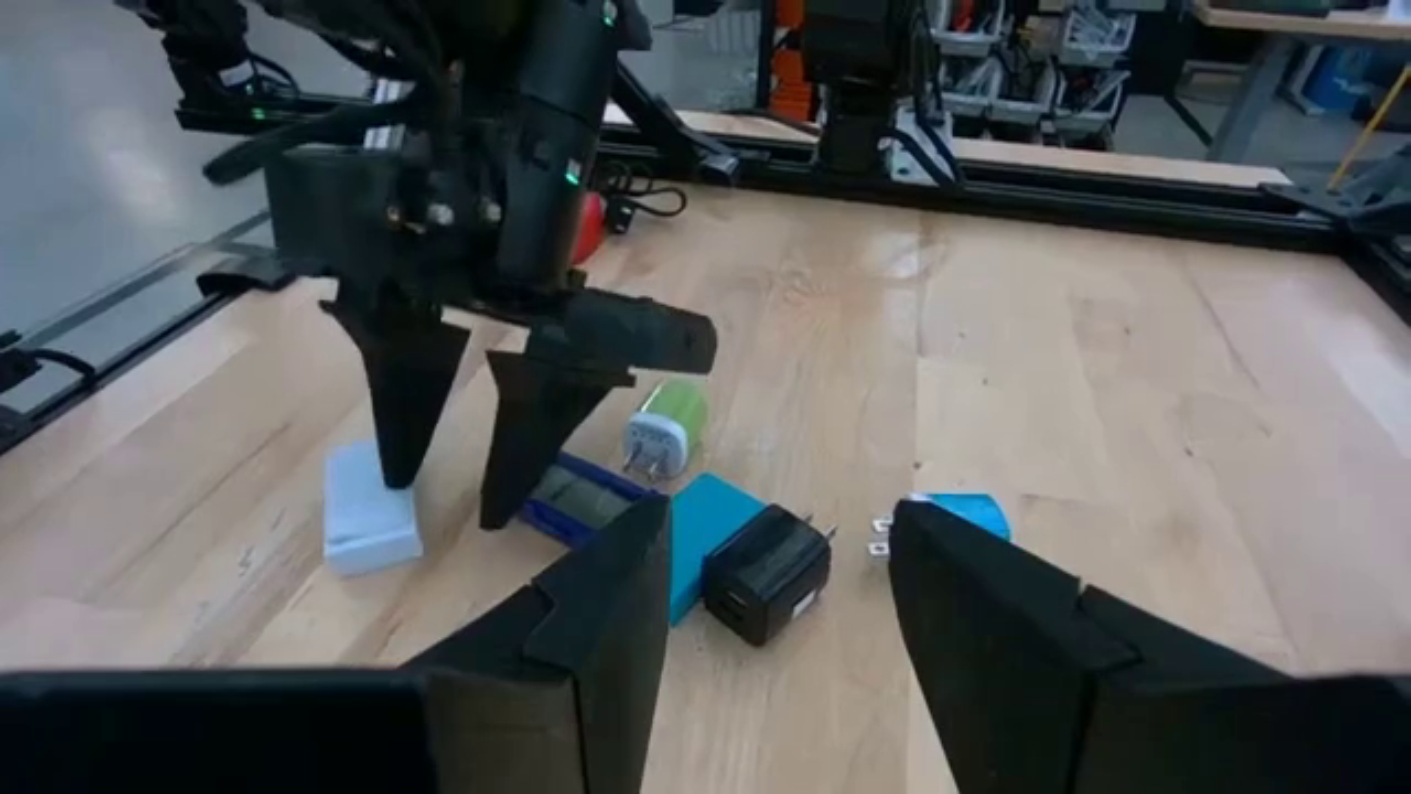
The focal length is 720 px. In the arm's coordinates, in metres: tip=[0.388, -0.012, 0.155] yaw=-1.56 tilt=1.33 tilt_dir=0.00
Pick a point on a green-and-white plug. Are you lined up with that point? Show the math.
Green-and-white plug: at (660, 431)
Going straight down, the gripper lands: below the image
Gap right in the image: about -0.028 m
Gap up in the image: about 0.173 m
Image right, in the arm's axes = (cos(yaw), sin(yaw)) = (cos(-1.56), sin(-1.56)) = (0.011, -1.000)
Image up, in the arm's axes = (-sin(yaw), cos(yaw)) = (1.000, 0.011)
Move = gap right * image right + gap up * image up = -0.028 * (0.011, -1.000) + 0.173 * (1.000, 0.011) = (0.173, 0.030) m
Goal = tip + move = (0.388, -0.012) + (0.173, 0.030) = (0.561, 0.018) m
Length of the move = sqrt(0.173^2 + 0.030^2) = 0.176 m
Lined up (within 0.02 m)? 0.176 >= 0.02, so no
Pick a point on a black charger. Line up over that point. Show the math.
Black charger: at (768, 576)
Going straight down, the gripper lands: below the image
Gap right in the image: about 0.014 m
Gap up in the image: about 0.094 m
Image right, in the arm's axes = (cos(yaw), sin(yaw)) = (cos(-1.56), sin(-1.56)) = (0.011, -1.000)
Image up, in the arm's axes = (-sin(yaw), cos(yaw)) = (1.000, 0.011)
Move = gap right * image right + gap up * image up = 0.014 * (0.011, -1.000) + 0.094 * (1.000, 0.011) = (0.094, -0.013) m
Goal = tip + move = (0.388, -0.012) + (0.094, -0.013) = (0.482, -0.025) m
Length of the move = sqrt(0.094^2 + (-0.013)^2) = 0.095 m
Lined up before moving (within 0.02 m)? 0.095 >= 0.02, so no
